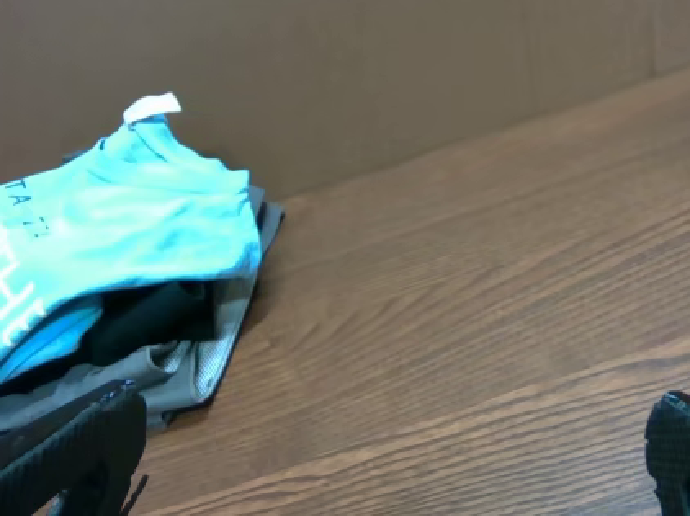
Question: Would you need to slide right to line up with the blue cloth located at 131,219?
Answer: no

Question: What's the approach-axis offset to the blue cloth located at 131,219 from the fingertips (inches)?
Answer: 10.9

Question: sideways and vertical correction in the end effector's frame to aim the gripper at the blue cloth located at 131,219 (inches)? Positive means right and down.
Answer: [-7.7, 3.8]

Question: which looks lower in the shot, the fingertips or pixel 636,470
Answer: pixel 636,470

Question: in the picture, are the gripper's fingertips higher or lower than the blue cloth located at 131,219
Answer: lower

